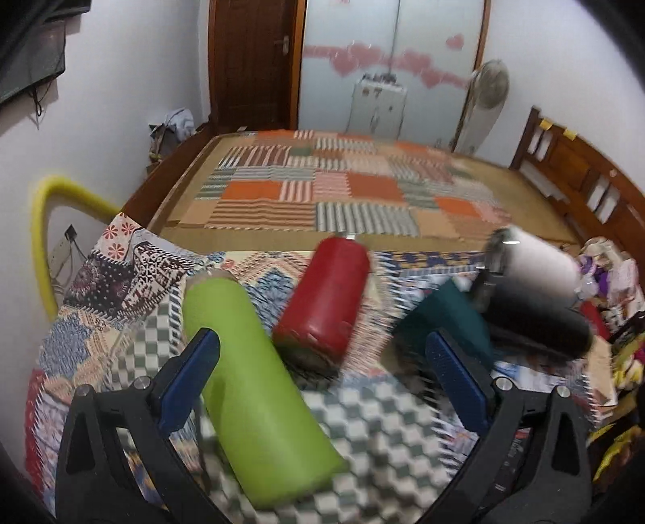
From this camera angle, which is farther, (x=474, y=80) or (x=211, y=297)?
(x=474, y=80)

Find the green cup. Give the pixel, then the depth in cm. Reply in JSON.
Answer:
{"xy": [254, 391], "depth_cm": 12.0}

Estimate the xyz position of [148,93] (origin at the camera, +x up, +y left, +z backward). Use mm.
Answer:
(1118, 1181, -1063)

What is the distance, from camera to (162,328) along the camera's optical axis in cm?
21.6

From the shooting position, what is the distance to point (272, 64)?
1822mm

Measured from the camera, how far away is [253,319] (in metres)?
0.17

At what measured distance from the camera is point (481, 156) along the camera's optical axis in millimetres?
1637

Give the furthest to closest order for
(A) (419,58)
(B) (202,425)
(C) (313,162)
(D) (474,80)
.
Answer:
(A) (419,58)
(D) (474,80)
(C) (313,162)
(B) (202,425)

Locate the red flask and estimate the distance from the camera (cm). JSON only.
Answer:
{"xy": [327, 302], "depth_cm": 17.4}

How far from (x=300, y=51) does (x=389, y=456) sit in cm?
207.2

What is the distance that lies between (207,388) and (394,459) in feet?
0.47

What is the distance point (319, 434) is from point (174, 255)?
0.48 m

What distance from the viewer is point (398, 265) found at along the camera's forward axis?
0.28 metres

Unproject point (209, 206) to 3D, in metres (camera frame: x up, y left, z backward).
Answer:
(0.151, 0.323, -0.640)

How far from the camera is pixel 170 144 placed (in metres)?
1.30

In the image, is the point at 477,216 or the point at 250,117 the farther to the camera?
the point at 250,117

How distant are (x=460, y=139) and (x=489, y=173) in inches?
36.57

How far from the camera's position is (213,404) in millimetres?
118

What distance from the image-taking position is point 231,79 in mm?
1883
